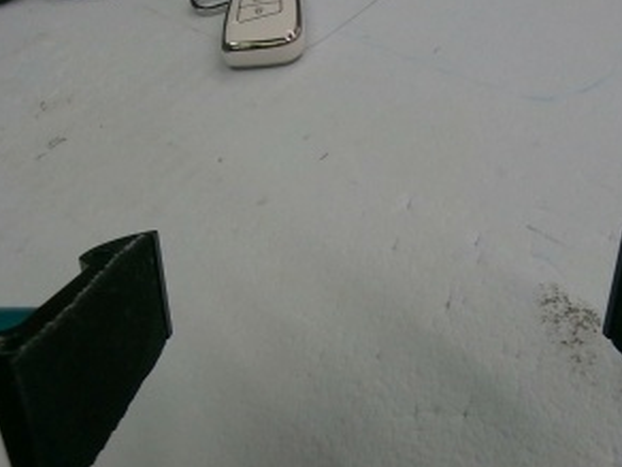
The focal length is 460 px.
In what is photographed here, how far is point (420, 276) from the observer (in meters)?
0.154

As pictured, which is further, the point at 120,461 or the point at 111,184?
the point at 111,184

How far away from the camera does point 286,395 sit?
0.137m

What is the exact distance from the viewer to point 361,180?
182mm

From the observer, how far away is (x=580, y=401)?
0.408ft

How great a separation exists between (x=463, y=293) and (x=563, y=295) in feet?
0.103

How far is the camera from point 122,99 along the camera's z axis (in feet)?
0.761

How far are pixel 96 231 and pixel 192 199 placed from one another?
3.8 cm

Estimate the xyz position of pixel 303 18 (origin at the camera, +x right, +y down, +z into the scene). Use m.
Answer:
(-0.004, -0.120, 0.257)

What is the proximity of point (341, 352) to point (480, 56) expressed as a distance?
0.529 feet

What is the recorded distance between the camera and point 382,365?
138 mm

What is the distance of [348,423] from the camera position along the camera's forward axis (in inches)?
5.14

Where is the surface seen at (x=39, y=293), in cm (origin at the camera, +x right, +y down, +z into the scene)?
(-9.6, 2.1, 17.0)

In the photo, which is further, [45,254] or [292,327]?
[45,254]

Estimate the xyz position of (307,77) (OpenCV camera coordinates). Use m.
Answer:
(-0.001, -0.075, 0.224)

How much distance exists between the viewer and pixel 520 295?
0.477ft

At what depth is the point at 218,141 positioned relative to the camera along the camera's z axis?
0.204m

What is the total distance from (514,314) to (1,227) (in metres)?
0.196

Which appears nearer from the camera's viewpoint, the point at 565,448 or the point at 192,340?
the point at 565,448

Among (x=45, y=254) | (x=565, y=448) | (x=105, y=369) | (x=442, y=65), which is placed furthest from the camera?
(x=442, y=65)

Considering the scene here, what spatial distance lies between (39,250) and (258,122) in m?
0.101

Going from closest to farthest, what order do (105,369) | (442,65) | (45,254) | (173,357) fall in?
(105,369) < (173,357) < (45,254) < (442,65)

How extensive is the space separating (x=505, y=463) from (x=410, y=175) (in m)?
0.104
